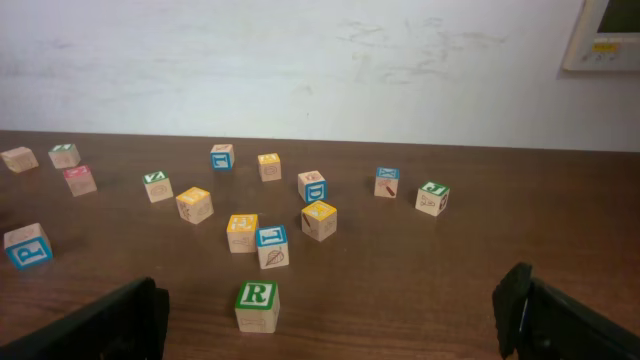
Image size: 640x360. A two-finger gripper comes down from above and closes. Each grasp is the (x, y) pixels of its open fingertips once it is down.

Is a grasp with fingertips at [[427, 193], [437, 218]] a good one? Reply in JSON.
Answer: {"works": true}

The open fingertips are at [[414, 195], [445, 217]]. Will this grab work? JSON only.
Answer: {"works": true}

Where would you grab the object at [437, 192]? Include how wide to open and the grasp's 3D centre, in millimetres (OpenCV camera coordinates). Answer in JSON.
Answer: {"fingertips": [[411, 198], [451, 212]], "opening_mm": 53, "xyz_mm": [148, 34, 424]}

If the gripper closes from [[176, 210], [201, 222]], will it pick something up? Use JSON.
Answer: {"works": true}

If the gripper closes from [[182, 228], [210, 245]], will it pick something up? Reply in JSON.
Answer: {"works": false, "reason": "misses"}

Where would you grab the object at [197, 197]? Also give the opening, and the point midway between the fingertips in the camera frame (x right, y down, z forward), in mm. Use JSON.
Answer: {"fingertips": [[176, 223], [215, 201]], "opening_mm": 58, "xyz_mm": [-153, 42, 413]}

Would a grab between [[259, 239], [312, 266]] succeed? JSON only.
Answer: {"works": false, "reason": "blocked"}

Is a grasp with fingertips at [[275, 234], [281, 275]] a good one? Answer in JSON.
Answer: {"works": true}

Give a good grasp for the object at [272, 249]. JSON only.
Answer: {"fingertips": [[244, 275], [297, 237]]}

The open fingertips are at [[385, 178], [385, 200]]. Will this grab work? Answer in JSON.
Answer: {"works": true}

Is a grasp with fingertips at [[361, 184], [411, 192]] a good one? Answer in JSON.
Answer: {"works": true}

